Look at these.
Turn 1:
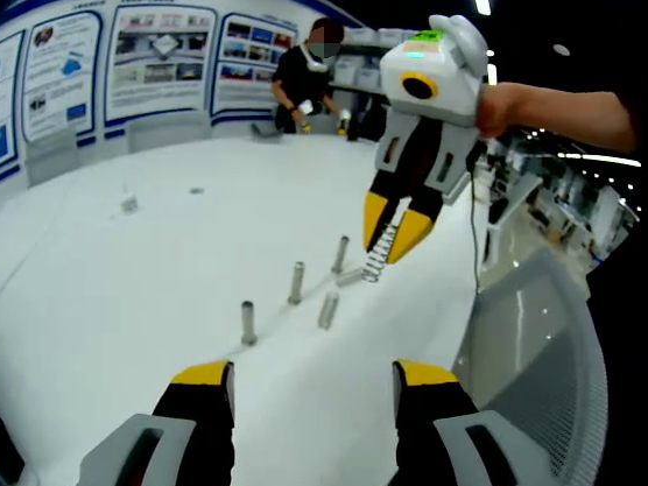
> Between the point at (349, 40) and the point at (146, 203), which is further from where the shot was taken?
The point at (349, 40)
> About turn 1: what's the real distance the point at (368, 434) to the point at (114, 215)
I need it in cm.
56.6 cm
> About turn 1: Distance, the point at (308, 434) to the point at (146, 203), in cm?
52.6 cm
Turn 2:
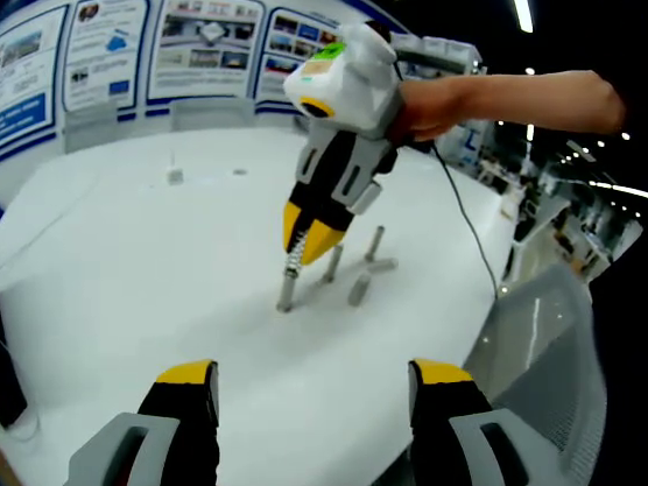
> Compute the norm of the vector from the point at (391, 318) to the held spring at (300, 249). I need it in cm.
15.5 cm
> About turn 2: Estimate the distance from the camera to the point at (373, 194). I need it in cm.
19.5 cm
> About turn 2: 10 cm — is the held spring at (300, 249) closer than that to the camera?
No
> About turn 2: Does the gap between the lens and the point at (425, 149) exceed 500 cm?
No
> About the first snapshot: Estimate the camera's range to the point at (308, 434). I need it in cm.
16.9 cm
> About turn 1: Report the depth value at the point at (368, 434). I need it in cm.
17.5 cm
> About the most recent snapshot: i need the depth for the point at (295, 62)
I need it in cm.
202.9 cm
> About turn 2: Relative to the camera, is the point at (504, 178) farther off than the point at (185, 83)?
Yes
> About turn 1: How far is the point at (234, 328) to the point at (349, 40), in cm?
295.9 cm
